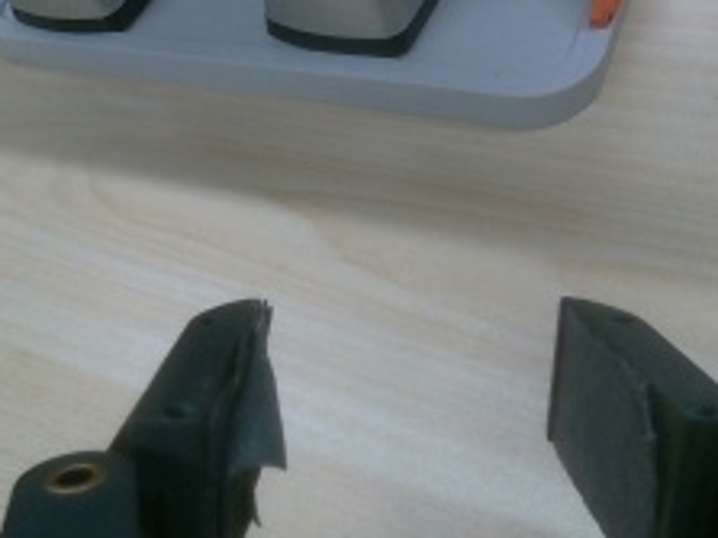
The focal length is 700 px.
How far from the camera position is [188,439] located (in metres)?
0.070

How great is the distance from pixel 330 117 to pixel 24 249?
0.104 metres

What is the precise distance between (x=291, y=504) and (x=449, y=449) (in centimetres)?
3.7

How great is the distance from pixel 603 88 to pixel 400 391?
0.349 ft

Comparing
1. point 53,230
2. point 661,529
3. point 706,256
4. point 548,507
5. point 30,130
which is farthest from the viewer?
point 30,130

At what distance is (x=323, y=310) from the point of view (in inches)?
7.11

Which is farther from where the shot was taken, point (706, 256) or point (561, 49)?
point (561, 49)

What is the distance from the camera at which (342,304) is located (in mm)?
180

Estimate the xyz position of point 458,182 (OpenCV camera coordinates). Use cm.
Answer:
(2.7, -2.4, 19.4)

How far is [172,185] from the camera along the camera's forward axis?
0.715ft

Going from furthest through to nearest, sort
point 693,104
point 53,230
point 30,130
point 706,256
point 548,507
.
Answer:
point 30,130, point 53,230, point 693,104, point 706,256, point 548,507

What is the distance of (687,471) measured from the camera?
7.0 centimetres

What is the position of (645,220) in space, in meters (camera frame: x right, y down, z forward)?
(0.071, -0.012, 0.175)

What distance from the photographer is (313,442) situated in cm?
16.1

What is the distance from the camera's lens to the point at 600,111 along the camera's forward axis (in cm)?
19.7

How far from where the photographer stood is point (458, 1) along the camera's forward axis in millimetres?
219

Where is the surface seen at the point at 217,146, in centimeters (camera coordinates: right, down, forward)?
(-4.5, -3.8, 22.3)

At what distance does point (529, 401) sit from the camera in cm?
15.6

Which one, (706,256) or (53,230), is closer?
(706,256)

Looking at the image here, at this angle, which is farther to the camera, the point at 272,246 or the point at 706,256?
the point at 272,246

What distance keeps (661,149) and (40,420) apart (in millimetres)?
178

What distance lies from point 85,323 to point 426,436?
0.337 feet
